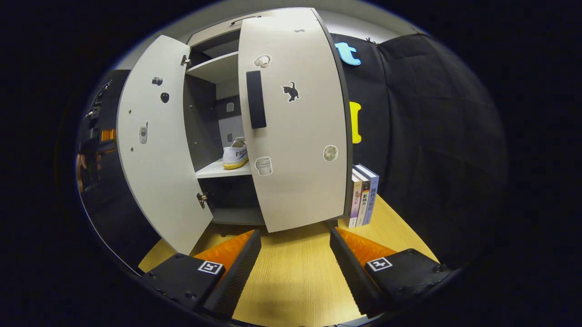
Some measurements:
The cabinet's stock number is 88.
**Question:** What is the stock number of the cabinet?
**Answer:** The cabinet's stock number is 88.

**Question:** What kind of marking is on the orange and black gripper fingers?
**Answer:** Each finger has a small black-and-white square marker on it.

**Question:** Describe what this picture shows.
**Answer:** A fisheye view over two gripper fingers shows a small white cabinet on a wooden surface with one door open and a shoe on a shelf inside, next to some upright books and a black curtain.

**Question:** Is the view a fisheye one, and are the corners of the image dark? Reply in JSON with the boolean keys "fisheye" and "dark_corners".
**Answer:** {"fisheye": true, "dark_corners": true}

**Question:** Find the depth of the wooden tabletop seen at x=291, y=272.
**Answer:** Close to 32.9cm.

